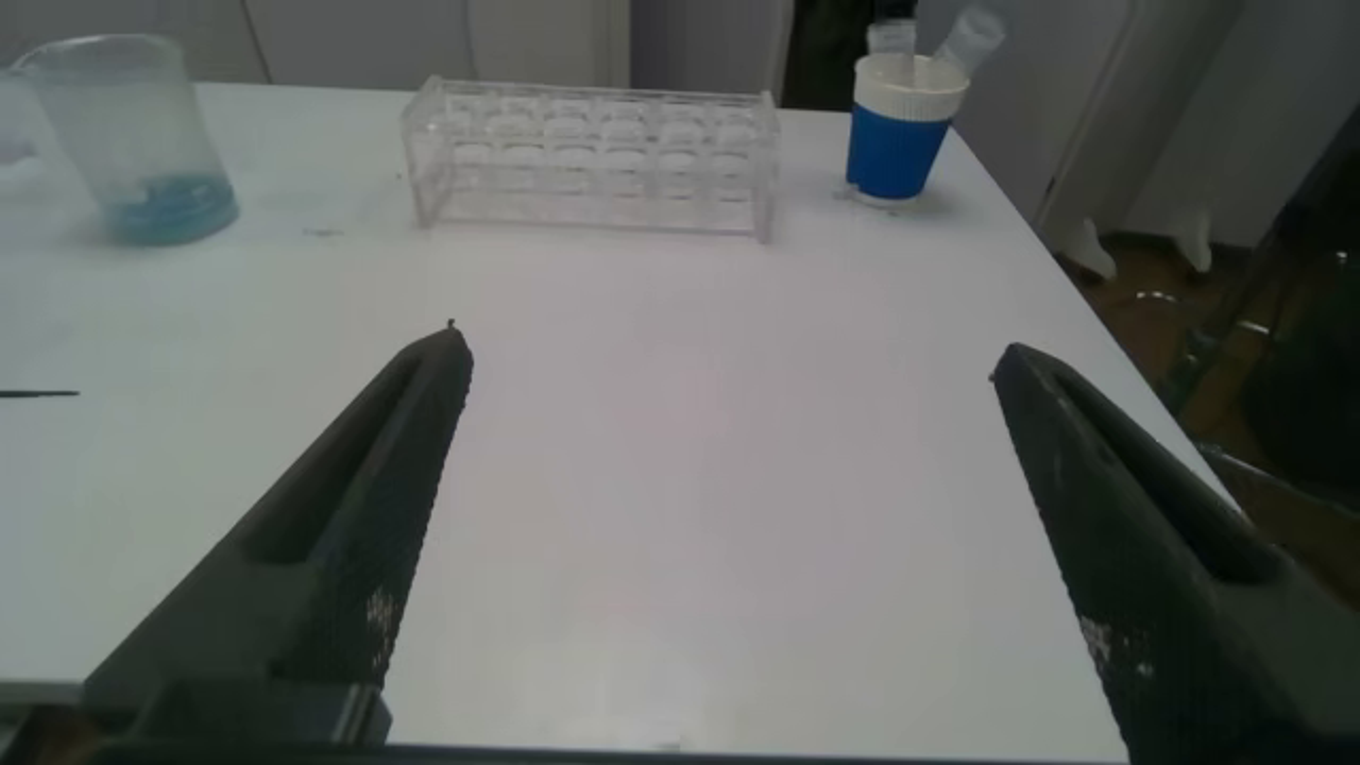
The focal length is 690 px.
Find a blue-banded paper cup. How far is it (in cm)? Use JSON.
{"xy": [908, 92], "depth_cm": 45.1}
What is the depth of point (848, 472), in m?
0.323
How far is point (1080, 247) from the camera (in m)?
1.726
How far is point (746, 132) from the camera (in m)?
0.480
